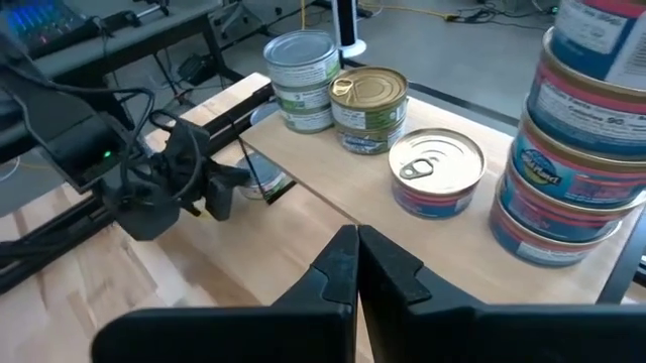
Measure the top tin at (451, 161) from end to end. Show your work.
True size ≈ 8.8 cm
Opposite edges: (389, 161), (485, 161)
Apparent size = 485 − 389 = 96 px
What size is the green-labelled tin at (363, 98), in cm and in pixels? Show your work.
True size ≈ 8.0 cm
Opposite edges: (330, 98), (406, 98)
Apparent size = 406 − 330 = 76 px
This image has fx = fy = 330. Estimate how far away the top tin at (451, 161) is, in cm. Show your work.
Depth = focal length × true size ÷ apparent size = 330 × 8.8 ÷ 96 = 30.3 cm
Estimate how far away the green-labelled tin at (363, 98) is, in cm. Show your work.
Depth = focal length × true size ÷ apparent size = 330 × 8.0 ÷ 76 = 34.7 cm
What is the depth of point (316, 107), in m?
0.389
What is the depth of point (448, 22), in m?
2.810
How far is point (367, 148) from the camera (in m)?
0.371
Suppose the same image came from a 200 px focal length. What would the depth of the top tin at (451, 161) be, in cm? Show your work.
Depth = focal length × true size ÷ apparent size = 200 × 8.8 ÷ 96 = 18.3 cm
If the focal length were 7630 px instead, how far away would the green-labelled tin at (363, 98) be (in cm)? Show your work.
Depth = focal length × true size ÷ apparent size = 7630 × 8.0 ÷ 76 = 803.2 cm
